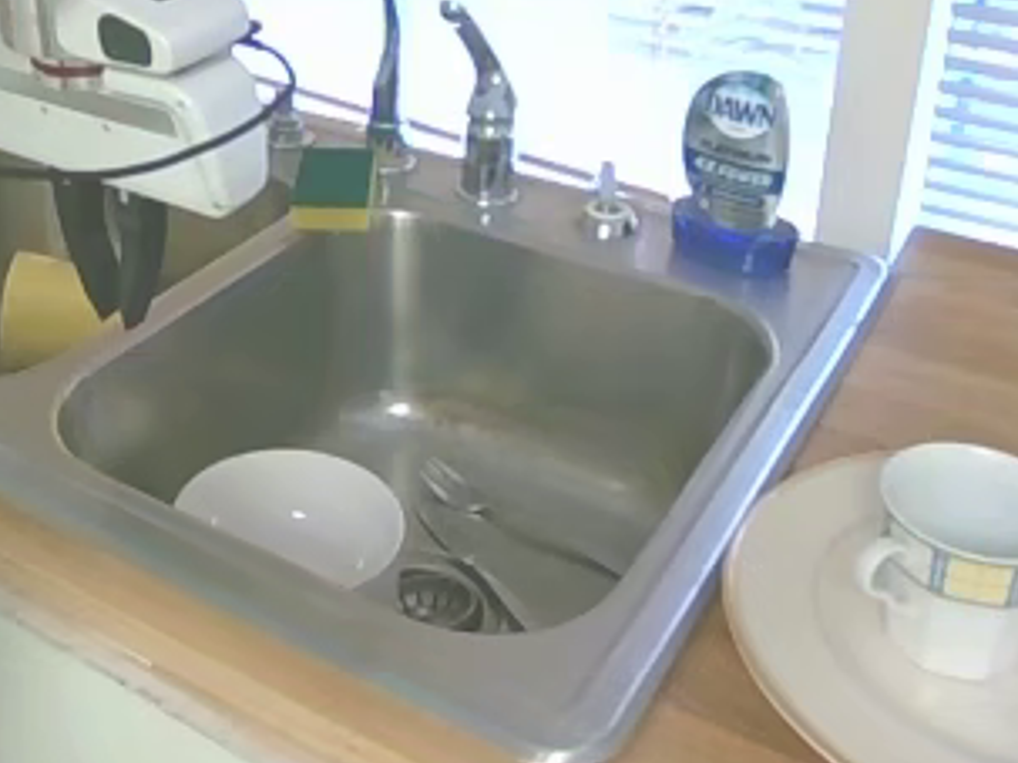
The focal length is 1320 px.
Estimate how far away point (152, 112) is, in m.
0.657
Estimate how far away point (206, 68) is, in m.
0.642
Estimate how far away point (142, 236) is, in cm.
71.1
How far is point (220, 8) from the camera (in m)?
0.647
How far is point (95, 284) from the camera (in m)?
0.759
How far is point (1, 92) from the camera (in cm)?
72.0
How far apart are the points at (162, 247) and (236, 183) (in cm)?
9.7
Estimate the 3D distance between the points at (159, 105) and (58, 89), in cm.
7.3
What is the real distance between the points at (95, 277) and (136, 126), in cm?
12.9
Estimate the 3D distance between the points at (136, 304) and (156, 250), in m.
0.034
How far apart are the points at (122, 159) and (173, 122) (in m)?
0.048
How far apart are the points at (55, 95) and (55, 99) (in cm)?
0.2
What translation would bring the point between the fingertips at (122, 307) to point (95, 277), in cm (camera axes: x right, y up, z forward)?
-1.5, 1.8, -0.5
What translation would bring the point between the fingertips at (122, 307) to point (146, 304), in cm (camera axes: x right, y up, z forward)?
1.7, 0.4, -2.2
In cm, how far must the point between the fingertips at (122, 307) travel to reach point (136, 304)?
3.0
